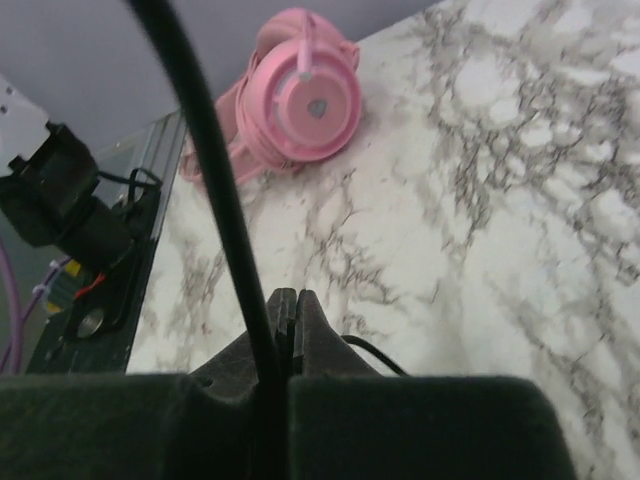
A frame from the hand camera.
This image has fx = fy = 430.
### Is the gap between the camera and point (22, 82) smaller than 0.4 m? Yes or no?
no

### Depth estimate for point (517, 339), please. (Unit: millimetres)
236 mm

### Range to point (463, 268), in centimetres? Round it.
28 cm

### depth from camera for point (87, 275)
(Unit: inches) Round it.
18 in

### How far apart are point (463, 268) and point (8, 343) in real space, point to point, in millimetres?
457 mm

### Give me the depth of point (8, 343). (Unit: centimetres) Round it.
44 cm

